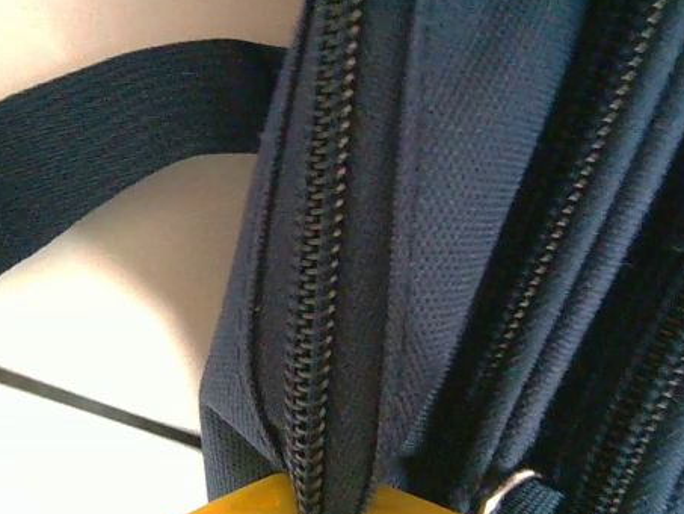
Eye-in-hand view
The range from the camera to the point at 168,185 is 0.120 m.
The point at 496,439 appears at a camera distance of 0.100 m.
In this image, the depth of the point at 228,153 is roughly 0.127 m.
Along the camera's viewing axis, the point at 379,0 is 0.070 m out.
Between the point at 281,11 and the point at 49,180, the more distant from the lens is the point at 281,11.
